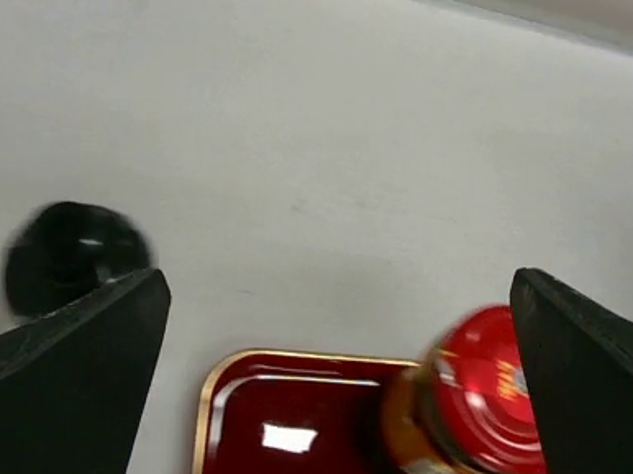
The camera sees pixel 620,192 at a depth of 0.477 metres.
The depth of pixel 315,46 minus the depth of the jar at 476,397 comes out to 0.235 metres.
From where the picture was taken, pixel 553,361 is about 0.117 metres away.
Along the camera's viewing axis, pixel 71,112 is 0.409 metres out.
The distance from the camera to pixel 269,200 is 0.411 metres.
